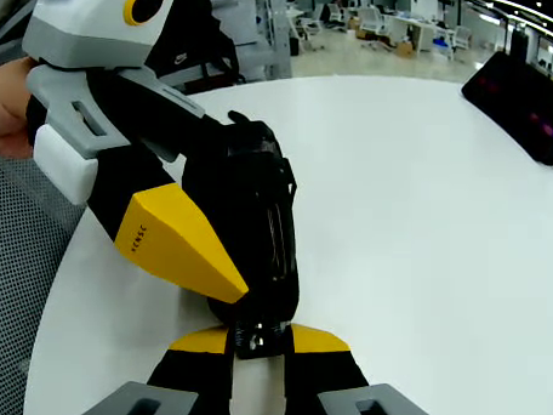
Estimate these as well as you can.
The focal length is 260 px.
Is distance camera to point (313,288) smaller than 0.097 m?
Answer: no
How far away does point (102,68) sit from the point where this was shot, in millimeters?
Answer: From the lens, point (102,68) is about 96 mm away.
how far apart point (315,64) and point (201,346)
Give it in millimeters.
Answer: The distance from point (315,64) to point (201,346) is 3106 mm.
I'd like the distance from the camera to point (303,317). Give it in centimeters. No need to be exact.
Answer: The range from the camera to point (303,317) is 14 cm.
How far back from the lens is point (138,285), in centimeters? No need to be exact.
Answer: Along the camera's viewing axis, point (138,285) is 15 cm out.
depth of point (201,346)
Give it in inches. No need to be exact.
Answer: The z-distance from the camera to point (201,346) is 3 in.
